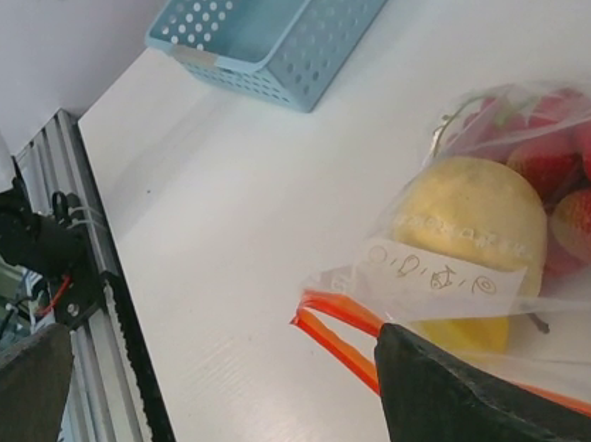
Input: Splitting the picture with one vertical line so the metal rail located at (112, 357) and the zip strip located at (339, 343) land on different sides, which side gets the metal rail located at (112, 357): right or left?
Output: Left
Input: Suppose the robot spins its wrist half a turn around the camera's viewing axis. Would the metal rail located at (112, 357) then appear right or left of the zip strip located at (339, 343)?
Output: Right
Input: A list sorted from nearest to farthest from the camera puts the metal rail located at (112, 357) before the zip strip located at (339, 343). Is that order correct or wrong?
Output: Wrong
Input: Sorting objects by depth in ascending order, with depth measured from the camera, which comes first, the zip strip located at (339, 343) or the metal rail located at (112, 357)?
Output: The zip strip
